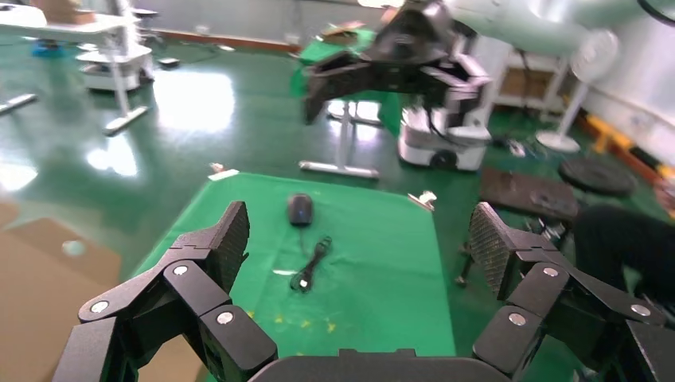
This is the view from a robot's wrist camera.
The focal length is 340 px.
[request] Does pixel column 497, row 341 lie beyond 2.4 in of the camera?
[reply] Yes
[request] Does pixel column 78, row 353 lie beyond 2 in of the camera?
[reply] Yes
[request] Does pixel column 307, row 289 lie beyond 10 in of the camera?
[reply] Yes
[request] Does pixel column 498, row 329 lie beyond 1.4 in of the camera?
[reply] Yes
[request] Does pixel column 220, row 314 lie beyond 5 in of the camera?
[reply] No
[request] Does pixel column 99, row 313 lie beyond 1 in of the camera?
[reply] Yes
